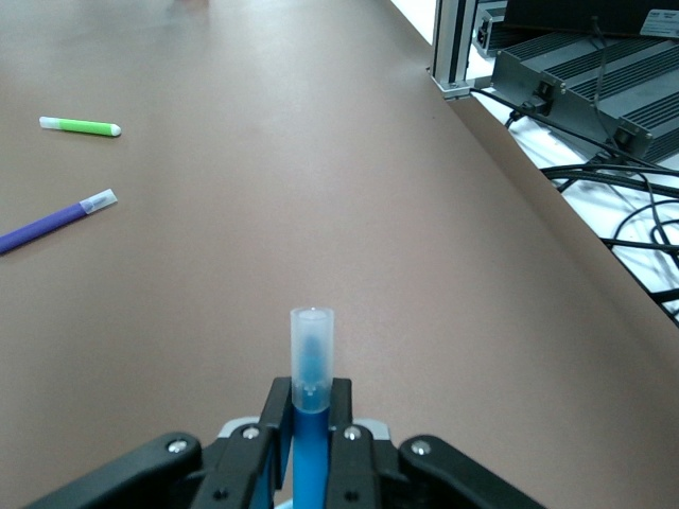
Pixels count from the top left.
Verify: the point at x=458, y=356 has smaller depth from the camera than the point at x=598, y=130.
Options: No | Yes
Yes
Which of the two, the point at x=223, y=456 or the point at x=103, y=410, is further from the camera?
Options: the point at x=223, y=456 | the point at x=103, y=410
the point at x=103, y=410
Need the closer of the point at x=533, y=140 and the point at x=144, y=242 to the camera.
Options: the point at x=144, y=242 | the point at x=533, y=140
the point at x=144, y=242
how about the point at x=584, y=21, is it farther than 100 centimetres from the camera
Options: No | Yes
No
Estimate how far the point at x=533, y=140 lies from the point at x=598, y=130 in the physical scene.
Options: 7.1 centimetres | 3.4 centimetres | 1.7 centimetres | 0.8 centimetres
7.1 centimetres
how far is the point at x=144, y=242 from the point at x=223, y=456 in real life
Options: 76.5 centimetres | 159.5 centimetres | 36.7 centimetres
36.7 centimetres
